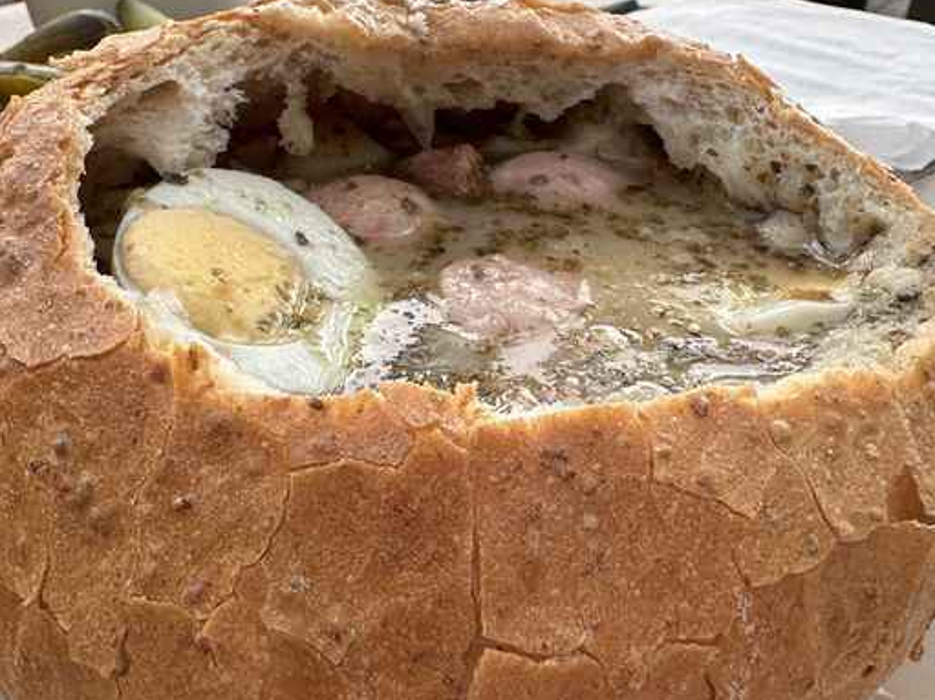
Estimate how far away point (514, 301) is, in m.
0.22
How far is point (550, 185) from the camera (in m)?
0.25
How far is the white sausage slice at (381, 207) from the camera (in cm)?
24.2
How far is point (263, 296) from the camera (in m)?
0.20
